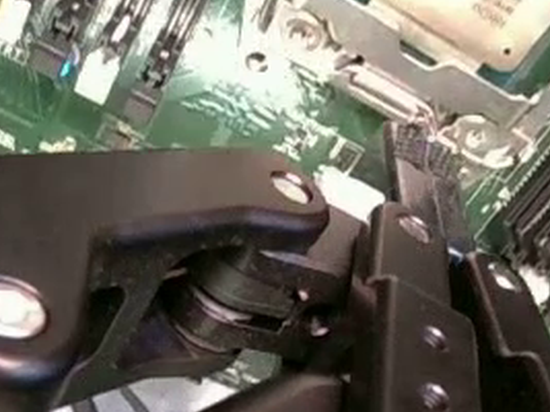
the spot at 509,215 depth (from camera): 207 millimeters
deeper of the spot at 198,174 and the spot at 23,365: the spot at 198,174
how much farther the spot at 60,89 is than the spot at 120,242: 111 millimeters
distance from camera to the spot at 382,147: 168 millimeters
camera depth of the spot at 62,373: 75 millimeters
